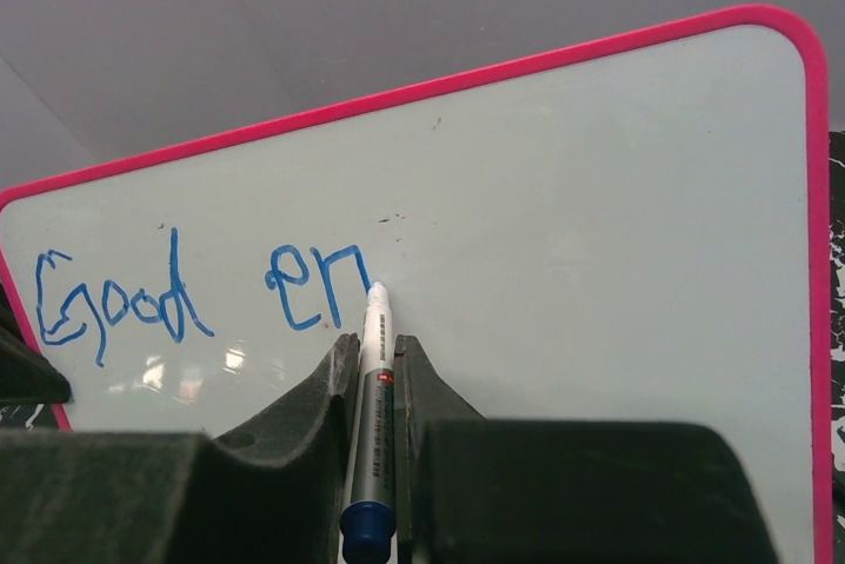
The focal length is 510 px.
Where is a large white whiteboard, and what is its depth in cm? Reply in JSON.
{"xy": [567, 204], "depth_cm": 18.1}
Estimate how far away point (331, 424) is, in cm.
8.5
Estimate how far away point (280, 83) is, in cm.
60.0
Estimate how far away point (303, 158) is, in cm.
20.0
